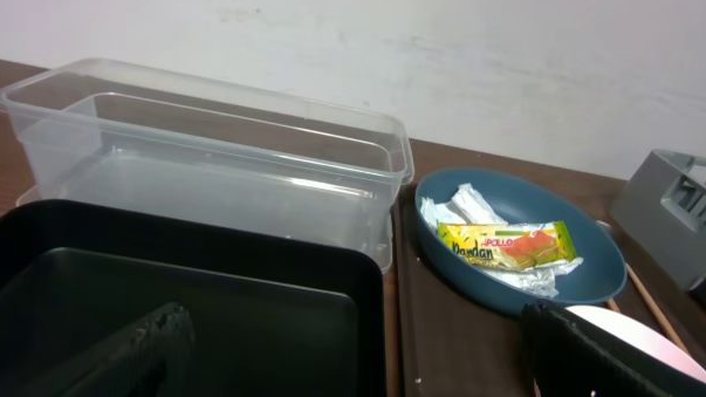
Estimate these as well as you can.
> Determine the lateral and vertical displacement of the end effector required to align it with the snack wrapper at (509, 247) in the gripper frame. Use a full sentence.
The gripper should go 152 mm to the right and 143 mm down.
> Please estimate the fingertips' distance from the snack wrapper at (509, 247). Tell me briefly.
My estimate: 315 mm.
